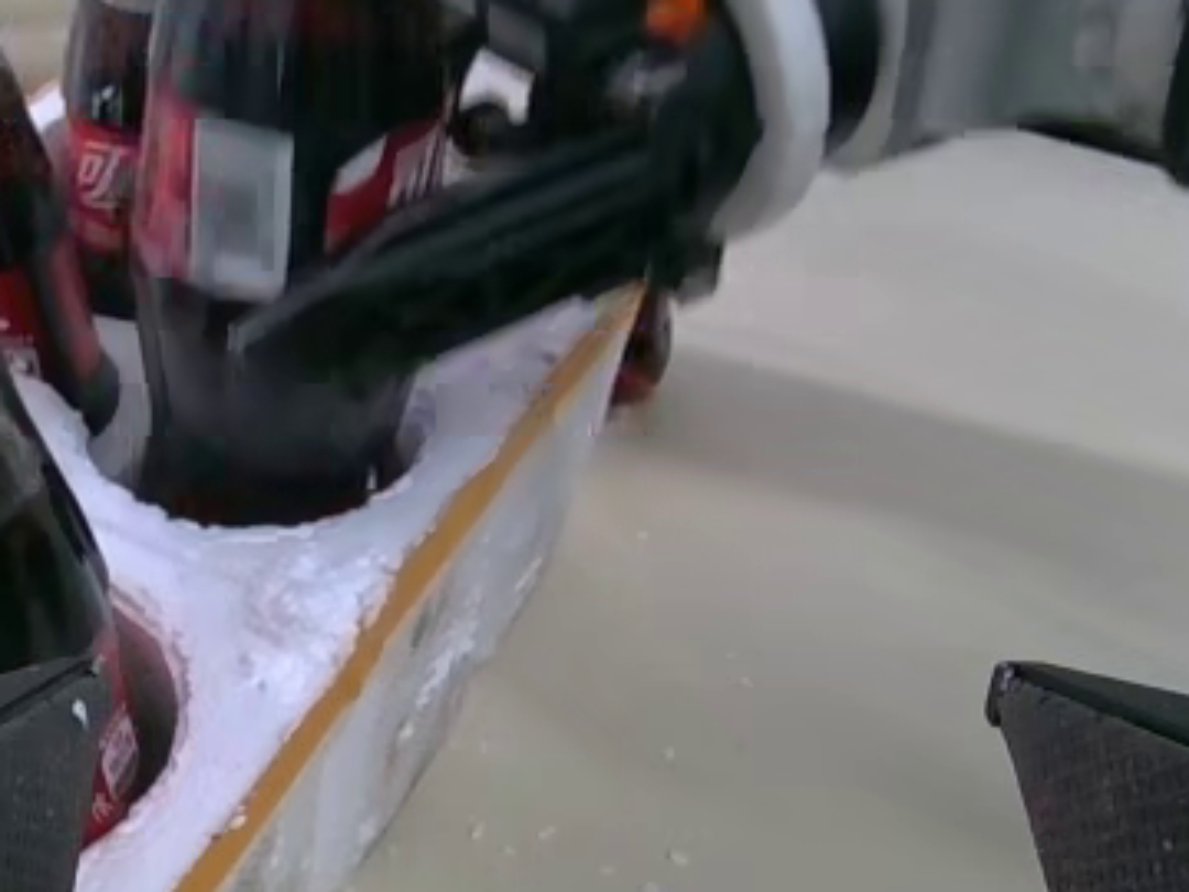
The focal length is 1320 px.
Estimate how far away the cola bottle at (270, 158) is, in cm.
22.2
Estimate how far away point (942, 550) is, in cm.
39.6
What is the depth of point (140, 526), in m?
0.233
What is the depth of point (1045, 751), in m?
0.096
